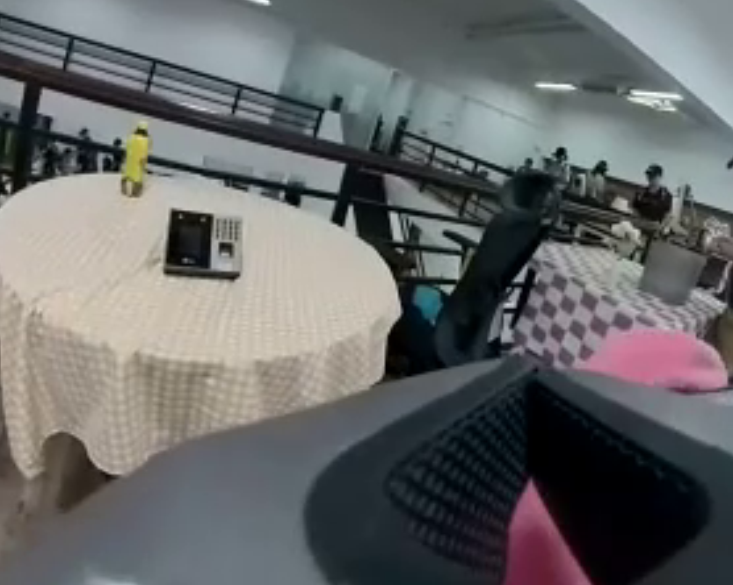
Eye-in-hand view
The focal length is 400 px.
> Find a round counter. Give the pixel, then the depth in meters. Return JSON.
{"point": [185, 370], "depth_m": 0.7}
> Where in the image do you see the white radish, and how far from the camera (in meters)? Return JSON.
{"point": null, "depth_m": null}
